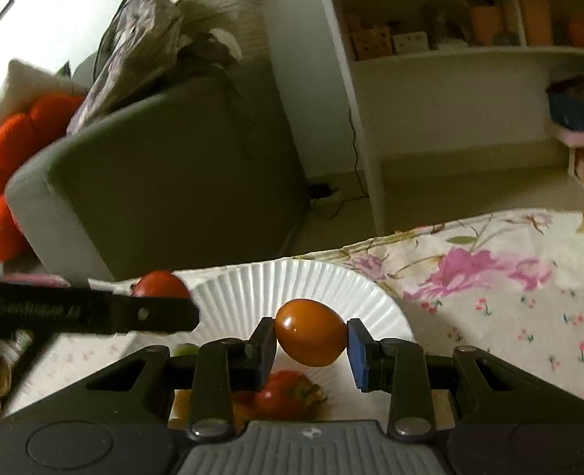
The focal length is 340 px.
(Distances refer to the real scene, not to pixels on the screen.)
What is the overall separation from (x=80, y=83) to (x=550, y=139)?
1.48 m

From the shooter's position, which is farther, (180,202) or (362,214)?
(362,214)

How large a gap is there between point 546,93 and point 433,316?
1097 millimetres

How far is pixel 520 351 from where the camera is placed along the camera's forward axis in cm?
18.3

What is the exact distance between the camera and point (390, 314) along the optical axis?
7.62 inches

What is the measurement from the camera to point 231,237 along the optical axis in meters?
0.66

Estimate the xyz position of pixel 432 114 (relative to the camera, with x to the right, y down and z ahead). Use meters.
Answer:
(0.451, -0.404, 0.995)

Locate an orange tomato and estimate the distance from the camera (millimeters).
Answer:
(311, 333), 129 millimeters

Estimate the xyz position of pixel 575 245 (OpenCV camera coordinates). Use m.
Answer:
(0.254, 0.005, 0.230)

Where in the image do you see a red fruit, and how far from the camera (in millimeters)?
(283, 395), 174 millimeters

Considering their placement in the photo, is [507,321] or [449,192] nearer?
[507,321]

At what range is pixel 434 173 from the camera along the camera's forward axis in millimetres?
1096

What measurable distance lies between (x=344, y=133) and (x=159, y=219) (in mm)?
755

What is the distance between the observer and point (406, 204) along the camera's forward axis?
1019mm

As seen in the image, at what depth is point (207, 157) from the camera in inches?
23.24

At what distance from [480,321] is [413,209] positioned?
2.669ft

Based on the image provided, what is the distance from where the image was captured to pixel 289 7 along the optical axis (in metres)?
0.87

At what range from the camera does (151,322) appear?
0.14 meters

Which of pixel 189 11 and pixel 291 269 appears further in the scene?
pixel 189 11
